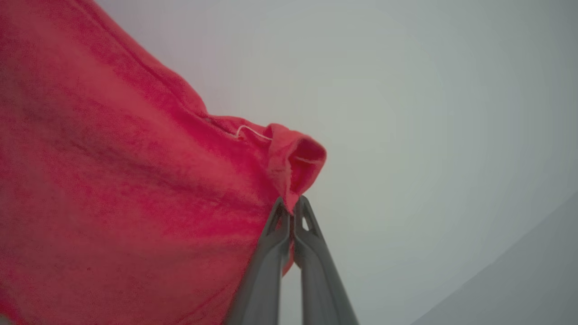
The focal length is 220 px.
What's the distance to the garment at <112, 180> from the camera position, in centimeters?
15.9 cm
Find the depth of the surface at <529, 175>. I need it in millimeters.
181 mm
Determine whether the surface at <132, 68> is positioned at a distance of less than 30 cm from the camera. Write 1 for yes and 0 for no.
1
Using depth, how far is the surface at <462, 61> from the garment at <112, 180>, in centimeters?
27.0 cm
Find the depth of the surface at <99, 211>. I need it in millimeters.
156 mm
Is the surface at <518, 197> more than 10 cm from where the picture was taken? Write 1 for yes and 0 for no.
1
